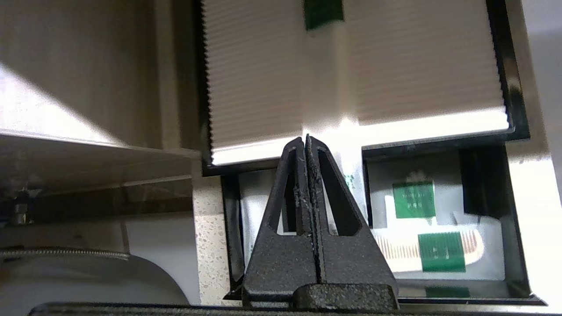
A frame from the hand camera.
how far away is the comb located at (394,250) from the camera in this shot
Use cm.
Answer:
21.9
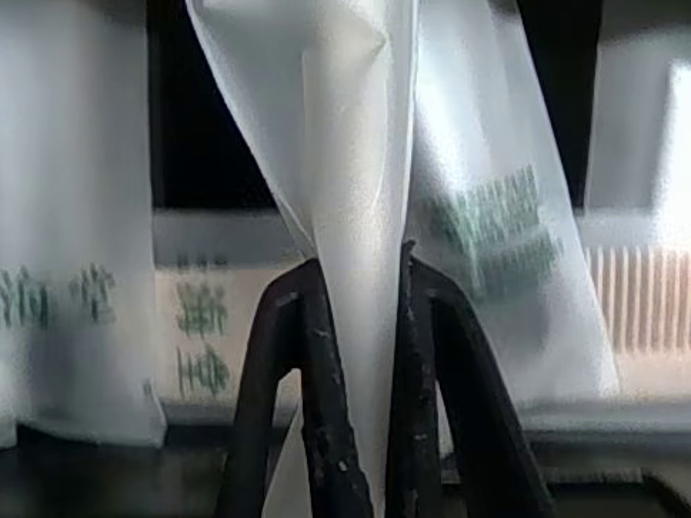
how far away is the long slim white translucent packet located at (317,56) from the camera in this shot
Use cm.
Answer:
11.9
